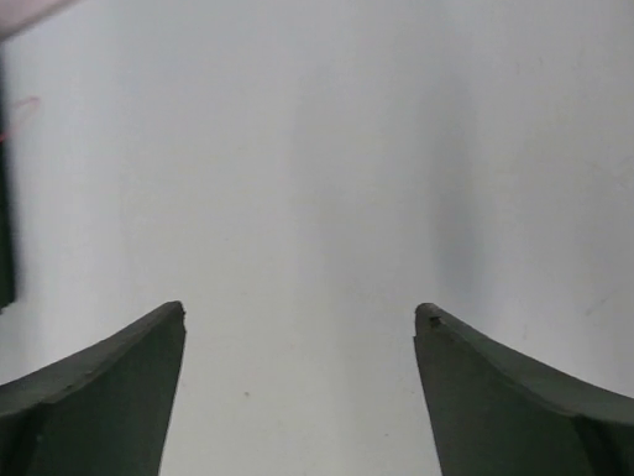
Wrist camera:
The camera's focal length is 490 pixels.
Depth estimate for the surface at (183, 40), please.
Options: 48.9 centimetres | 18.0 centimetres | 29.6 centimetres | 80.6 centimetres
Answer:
48.9 centimetres
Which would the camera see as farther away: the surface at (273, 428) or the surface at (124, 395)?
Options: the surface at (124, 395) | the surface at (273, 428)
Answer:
the surface at (273, 428)
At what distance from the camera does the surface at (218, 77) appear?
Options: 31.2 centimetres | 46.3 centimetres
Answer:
46.3 centimetres
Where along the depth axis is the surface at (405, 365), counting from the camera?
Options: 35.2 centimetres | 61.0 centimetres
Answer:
35.2 centimetres
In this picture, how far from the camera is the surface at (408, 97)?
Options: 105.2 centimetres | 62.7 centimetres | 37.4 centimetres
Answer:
37.4 centimetres
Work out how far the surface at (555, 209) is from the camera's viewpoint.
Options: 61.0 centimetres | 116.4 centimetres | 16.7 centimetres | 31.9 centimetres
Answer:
31.9 centimetres
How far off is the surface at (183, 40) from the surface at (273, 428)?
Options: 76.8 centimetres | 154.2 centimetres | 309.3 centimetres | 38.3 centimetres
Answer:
38.3 centimetres
